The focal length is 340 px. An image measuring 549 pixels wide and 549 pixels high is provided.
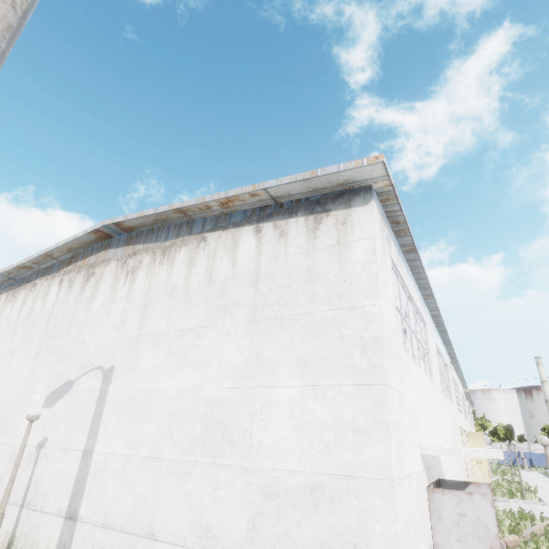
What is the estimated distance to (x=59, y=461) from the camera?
8469mm

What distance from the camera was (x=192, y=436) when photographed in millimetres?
6813

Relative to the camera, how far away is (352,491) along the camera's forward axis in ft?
16.4

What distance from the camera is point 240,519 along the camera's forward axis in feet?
18.6

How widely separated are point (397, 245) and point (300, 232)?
3.02 metres

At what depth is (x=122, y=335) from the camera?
9180 mm

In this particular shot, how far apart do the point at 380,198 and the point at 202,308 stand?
4.78 metres

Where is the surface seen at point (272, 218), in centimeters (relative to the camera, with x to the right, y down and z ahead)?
(-2, -134, 811)

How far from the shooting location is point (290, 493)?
543 centimetres

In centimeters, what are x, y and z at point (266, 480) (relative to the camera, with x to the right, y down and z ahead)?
(-12, 346, 571)

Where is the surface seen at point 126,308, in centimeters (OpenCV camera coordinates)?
(-407, 92, 960)

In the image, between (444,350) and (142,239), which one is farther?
(444,350)

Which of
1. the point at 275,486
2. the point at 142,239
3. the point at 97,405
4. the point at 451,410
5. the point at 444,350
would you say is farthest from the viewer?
the point at 444,350

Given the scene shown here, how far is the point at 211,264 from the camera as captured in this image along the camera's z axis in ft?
28.1

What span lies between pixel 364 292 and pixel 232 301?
9.92 ft

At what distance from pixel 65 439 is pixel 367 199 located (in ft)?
30.3

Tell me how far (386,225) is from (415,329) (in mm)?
3790

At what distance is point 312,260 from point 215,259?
8.90ft

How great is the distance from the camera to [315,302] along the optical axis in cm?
661

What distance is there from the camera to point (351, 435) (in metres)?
5.31

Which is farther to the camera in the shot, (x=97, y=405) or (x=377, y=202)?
(x=97, y=405)

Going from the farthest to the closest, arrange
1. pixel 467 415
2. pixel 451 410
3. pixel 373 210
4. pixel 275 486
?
pixel 467 415 → pixel 451 410 → pixel 373 210 → pixel 275 486

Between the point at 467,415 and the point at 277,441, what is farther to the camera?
the point at 467,415
